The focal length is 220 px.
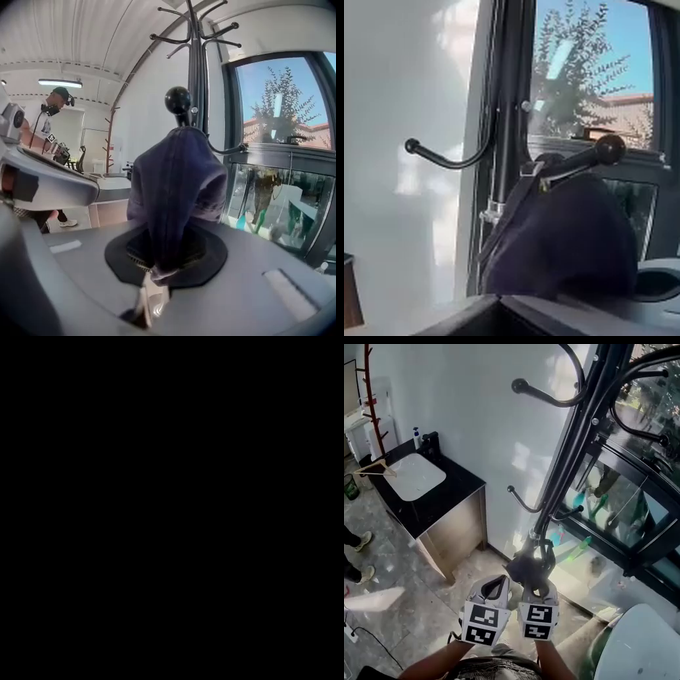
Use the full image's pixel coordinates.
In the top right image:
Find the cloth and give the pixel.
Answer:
(556, 238)

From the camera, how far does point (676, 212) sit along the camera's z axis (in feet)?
2.420

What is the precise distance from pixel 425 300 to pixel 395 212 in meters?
0.247

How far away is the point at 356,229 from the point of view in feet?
1.562

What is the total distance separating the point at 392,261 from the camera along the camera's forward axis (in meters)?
0.482

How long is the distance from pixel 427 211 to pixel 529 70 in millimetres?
388

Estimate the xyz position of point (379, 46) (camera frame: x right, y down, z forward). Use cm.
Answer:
(-33.2, -32.5, 47.8)

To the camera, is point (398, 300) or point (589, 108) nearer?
point (398, 300)

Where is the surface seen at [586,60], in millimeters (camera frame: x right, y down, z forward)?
(292, -423, 813)

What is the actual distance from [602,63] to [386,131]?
80.6 centimetres

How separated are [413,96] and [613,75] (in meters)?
0.746

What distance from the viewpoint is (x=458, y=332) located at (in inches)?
2.64

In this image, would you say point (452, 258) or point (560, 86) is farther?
point (560, 86)

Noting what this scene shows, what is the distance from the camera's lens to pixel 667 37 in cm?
77.9

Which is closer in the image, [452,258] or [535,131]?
[452,258]

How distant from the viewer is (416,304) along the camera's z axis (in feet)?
1.597

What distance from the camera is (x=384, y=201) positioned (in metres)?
0.479

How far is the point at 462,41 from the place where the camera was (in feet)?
1.594
